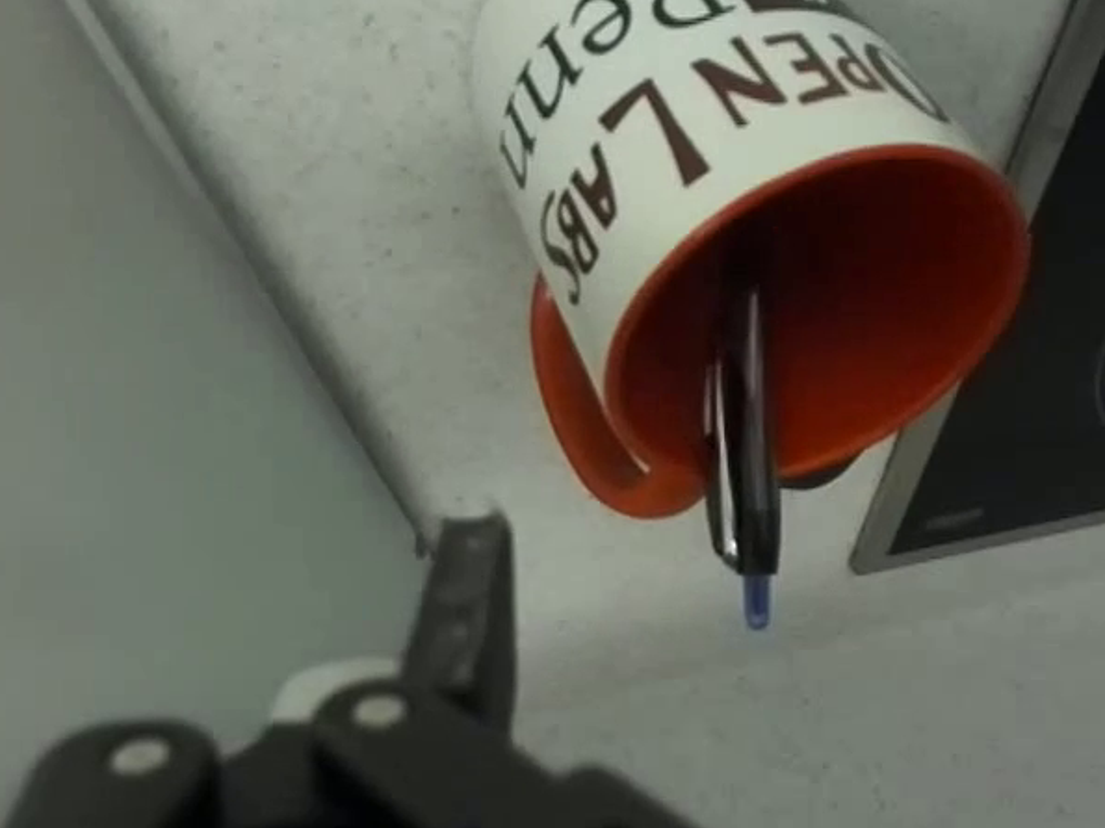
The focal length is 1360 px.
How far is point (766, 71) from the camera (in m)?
0.235
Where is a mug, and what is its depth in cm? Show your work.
Location: (691, 82)
Opposite edges: (524, 230), (957, 128)
Span in pixels = √((957 - 524)² + (230 - 128)²) = 445 px
Physical span ≈ 8.3 cm
Distance from the camera = focal length × physical span / span in pixels = 1360 × 8.3 / 445 = 25.4 cm
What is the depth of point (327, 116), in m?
0.298
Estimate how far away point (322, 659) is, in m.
0.415
